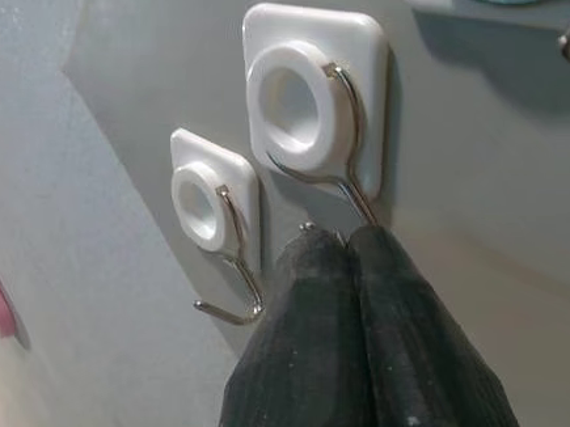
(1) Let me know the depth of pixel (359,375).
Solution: 0.060 m
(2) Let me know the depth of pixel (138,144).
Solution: 0.207 m
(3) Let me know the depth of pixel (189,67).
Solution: 0.164 m
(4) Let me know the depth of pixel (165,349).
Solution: 0.278 m
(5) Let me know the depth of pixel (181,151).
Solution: 0.171 m
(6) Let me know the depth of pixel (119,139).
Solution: 0.218 m
